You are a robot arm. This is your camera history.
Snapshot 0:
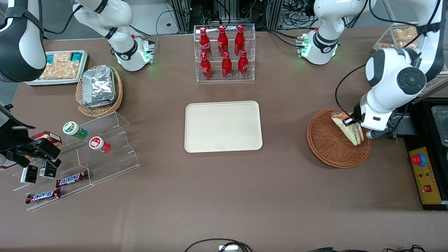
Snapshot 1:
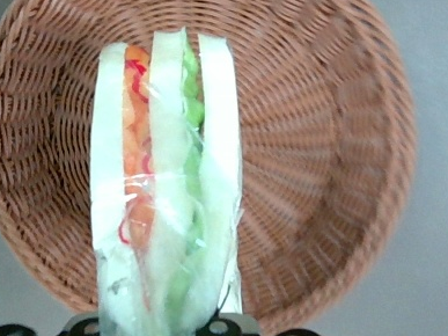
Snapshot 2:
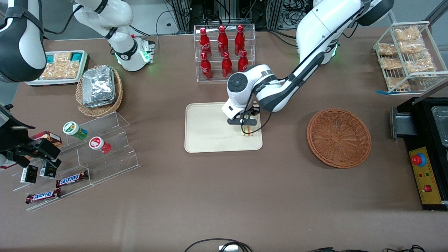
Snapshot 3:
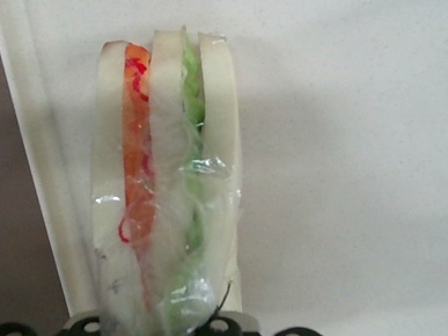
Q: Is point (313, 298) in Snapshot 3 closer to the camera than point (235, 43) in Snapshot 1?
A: yep
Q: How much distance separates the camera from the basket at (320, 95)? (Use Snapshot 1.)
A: about 32.1 centimetres
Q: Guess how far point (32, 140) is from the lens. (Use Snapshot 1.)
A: about 33.1 centimetres
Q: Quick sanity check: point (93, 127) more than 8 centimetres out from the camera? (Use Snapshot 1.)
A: yep
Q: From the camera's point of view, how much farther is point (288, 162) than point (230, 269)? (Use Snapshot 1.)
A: about 20.3 centimetres
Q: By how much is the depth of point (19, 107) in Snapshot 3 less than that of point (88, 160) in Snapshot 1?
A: 14.4 centimetres
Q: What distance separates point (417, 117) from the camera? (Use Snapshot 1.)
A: about 33.8 centimetres
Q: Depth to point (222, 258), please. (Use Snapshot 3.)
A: about 13.1 centimetres
